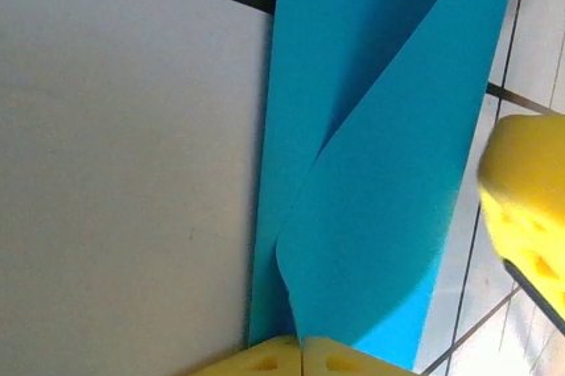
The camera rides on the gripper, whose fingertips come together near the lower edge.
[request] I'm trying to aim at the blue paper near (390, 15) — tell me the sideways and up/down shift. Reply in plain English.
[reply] Needs 1.8 cm to the right and 5.5 cm up to point at the blue paper near (390, 15).
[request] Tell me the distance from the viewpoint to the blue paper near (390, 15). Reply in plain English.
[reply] About 10.1 cm from the camera.
